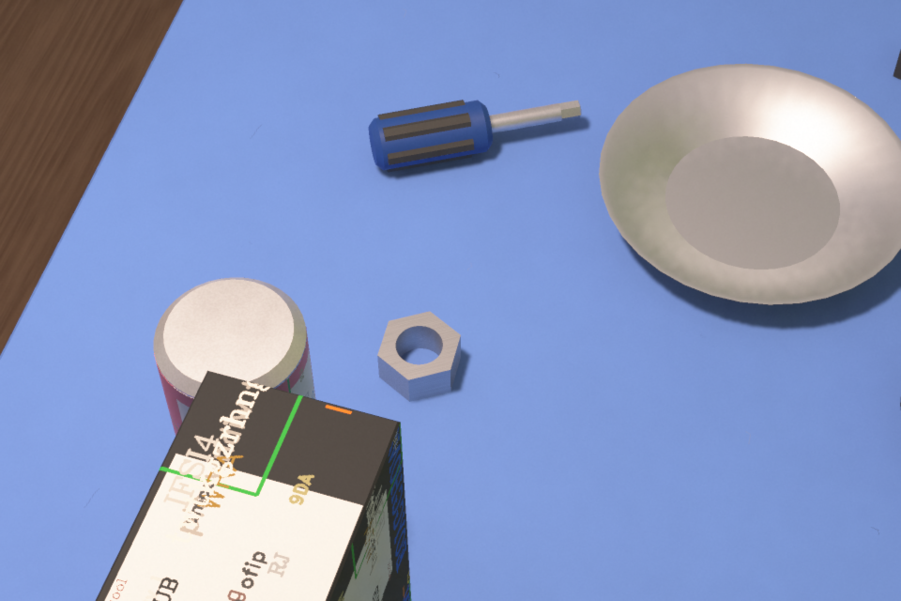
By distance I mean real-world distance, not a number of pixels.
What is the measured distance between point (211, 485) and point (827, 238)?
0.369 meters

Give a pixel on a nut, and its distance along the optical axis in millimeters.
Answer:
(414,338), 728 millimeters

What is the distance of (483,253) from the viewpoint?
76.6 cm

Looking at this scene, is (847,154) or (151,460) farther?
(847,154)

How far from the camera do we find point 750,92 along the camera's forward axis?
804mm

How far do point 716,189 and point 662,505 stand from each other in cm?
17.1

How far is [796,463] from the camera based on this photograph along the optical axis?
698 millimetres

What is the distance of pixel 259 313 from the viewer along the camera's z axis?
58.1 cm

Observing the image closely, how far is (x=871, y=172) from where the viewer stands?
30.55 inches

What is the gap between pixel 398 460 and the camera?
52.6 cm

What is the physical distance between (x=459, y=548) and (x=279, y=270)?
0.538ft

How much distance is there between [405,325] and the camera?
72.1cm

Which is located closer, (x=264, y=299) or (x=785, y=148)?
(x=264, y=299)

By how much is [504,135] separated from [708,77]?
10.2 cm

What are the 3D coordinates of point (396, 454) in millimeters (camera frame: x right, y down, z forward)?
(-17, 48, 521)

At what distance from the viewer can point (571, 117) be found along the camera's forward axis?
2.624 ft

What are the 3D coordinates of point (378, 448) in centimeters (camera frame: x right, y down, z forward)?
(-2.2, 4.5, 50.8)

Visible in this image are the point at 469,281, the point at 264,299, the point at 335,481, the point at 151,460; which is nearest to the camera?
the point at 335,481
